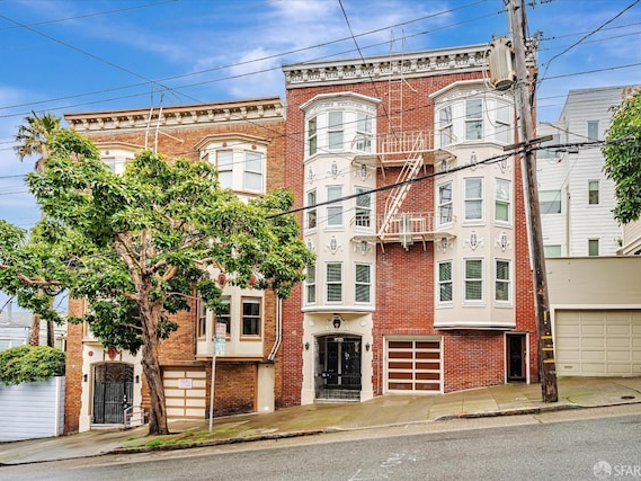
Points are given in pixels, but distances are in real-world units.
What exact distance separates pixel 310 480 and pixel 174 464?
184 inches

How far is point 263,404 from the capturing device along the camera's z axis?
25840 millimetres

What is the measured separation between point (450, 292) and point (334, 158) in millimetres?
6645

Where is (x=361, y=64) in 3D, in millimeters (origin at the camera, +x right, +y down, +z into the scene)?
(1567, -6802, 25938)

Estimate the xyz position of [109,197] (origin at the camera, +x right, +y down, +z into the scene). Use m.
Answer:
(-5.34, -1.08, 16.86)

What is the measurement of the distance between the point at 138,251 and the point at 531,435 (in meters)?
12.7

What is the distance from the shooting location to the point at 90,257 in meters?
18.6

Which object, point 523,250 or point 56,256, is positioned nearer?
point 56,256

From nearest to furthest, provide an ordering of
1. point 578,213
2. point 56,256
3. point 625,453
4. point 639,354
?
point 625,453 → point 56,256 → point 639,354 → point 578,213

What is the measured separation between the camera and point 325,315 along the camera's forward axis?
83.5ft

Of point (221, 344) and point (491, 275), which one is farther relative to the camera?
point (491, 275)

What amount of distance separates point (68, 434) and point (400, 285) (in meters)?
14.6

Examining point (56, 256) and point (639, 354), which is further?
point (639, 354)

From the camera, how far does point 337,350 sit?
2584 centimetres

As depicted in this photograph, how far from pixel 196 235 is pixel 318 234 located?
7.06 m

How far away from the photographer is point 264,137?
27.0 m

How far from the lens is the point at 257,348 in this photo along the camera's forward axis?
25571 millimetres

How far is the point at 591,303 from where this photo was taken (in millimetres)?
23815

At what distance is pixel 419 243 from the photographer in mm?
25164

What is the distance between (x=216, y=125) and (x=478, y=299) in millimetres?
12636

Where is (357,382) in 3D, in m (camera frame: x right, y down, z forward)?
(1.40, 5.36, 25.31)

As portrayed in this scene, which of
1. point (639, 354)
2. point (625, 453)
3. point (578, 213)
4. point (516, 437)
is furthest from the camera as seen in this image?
point (578, 213)

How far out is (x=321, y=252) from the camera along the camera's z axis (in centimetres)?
2524
